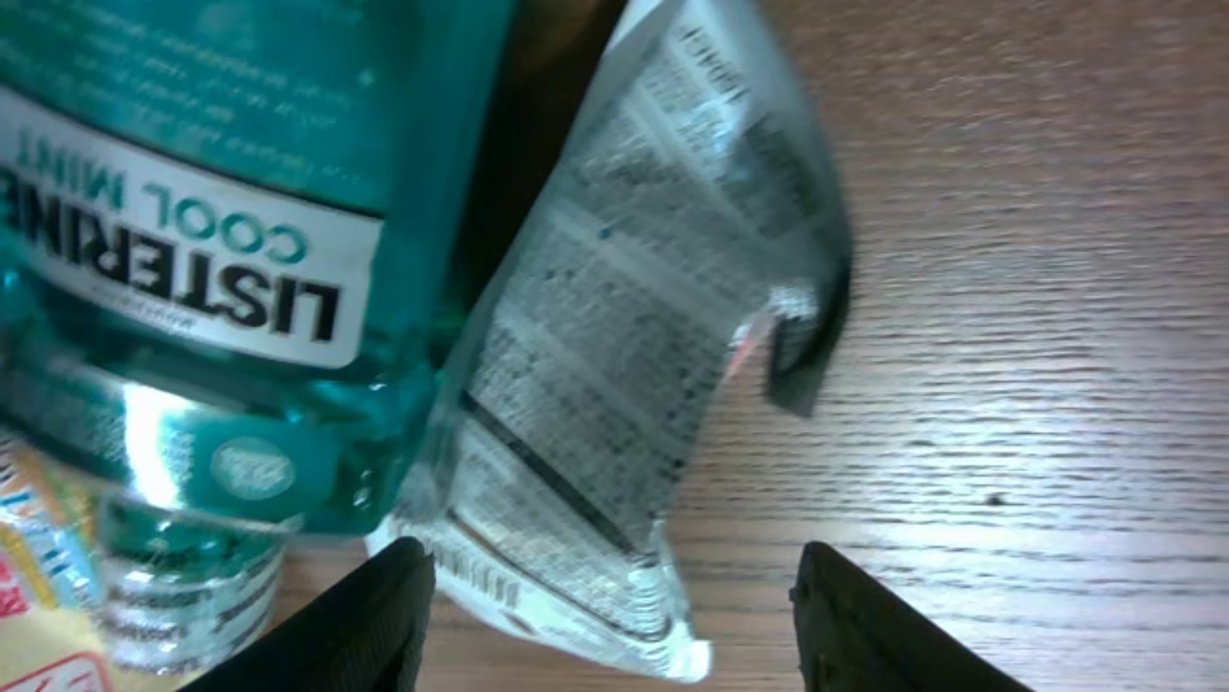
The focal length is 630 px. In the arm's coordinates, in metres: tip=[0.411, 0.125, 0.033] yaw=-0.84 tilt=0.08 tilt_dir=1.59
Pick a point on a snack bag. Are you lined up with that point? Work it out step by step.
Snack bag: pixel (676, 262)
Spot straight below the gripper: (610, 545)
Error right in the image ~ 0.009 m
Error up in the image ~ 0.044 m
Image right, in the arm's axes = (cos(yaw), sin(yaw)) = (cos(-0.84), sin(-0.84)) = (0.667, -0.745)
Image up, in the arm's axes = (-sin(yaw), cos(yaw)) = (0.745, 0.667)
Move = error right * image right + error up * image up = 0.009 * (0.667, -0.745) + 0.044 * (0.745, 0.667) = (0.039, 0.023) m
Target = tip + move = (0.411, 0.125) + (0.039, 0.023) = (0.450, 0.148) m
Distance to move = sqrt(0.039**2 + 0.023**2) = 0.045 m
Lined up (within 0.02 m)? 0.045 >= 0.02, so no
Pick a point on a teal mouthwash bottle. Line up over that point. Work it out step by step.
Teal mouthwash bottle: pixel (240, 133)
Spot straight below the gripper: (610, 545)
Error right in the image ~ -0.046 m
Error up in the image ~ 0.063 m
Image right, in the arm's axes = (cos(yaw), sin(yaw)) = (cos(-0.84), sin(-0.84)) = (0.667, -0.745)
Image up, in the arm's axes = (-sin(yaw), cos(yaw)) = (0.745, 0.667)
Move = error right * image right + error up * image up = -0.046 * (0.667, -0.745) + 0.063 * (0.745, 0.667) = (0.016, 0.076) m
Target = tip + move = (0.411, 0.125) + (0.016, 0.076) = (0.427, 0.201) m
Distance to move = sqrt(0.016**2 + 0.076**2) = 0.078 m
Already lined up (within 0.02 m)? 0.078 >= 0.02, so no
